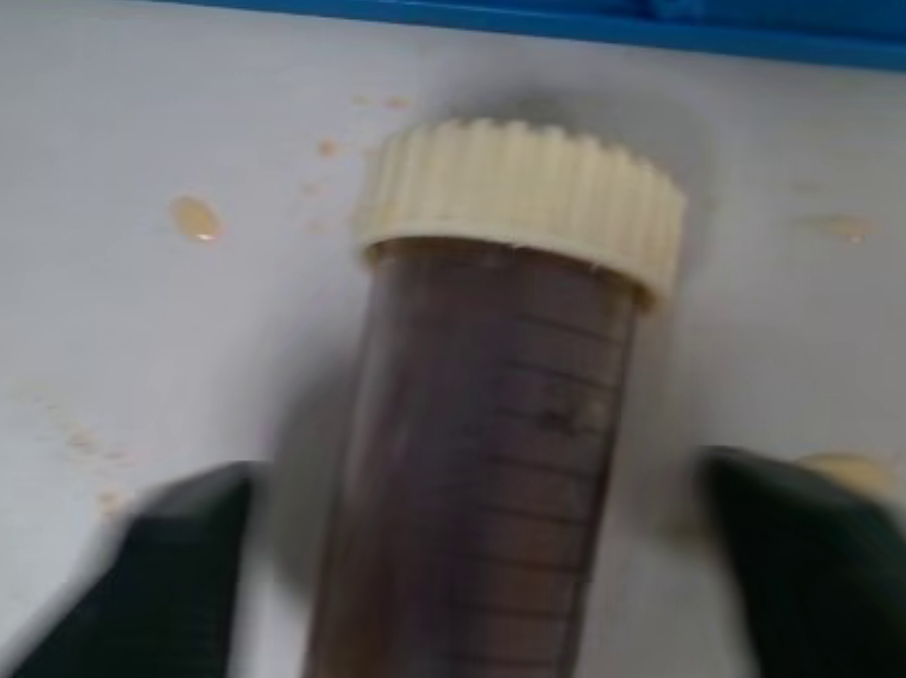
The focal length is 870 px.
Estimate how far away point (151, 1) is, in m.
0.123
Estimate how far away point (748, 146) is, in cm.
11.1
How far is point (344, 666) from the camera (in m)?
0.088
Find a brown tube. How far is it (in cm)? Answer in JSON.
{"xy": [466, 581], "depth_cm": 8.4}
